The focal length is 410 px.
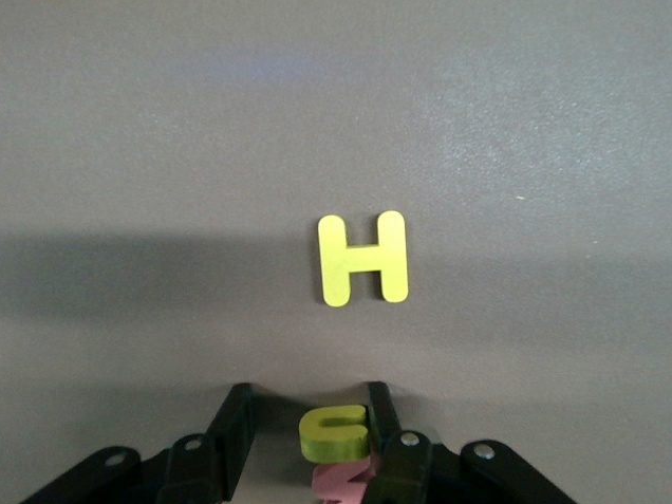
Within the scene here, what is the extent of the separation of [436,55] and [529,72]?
0.03 meters

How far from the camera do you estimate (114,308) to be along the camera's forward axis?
0.503ft

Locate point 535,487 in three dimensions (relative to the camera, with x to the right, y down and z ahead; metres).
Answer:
(0.046, 0.054, 0.093)

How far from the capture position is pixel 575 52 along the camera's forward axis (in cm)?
14.0

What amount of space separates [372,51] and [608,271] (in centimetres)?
11.6

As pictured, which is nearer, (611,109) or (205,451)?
(205,451)

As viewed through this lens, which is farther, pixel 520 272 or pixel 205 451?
pixel 520 272

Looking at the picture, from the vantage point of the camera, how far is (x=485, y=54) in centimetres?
14.1

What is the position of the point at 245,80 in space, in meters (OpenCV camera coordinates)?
(-0.032, -0.060, 0.143)

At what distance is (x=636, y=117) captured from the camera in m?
0.14

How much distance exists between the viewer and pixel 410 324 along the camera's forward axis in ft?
0.50

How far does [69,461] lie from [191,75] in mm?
156

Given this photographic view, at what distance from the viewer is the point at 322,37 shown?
0.464 feet

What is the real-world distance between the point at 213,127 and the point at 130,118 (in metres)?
0.03

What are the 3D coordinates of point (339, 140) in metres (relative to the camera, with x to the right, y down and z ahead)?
(0.001, -0.040, 0.145)

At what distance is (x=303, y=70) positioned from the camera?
0.468 feet

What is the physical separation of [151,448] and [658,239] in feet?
0.68

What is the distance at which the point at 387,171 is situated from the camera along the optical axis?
0.15m

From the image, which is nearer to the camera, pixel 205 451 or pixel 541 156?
pixel 205 451

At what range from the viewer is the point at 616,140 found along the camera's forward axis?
143 mm
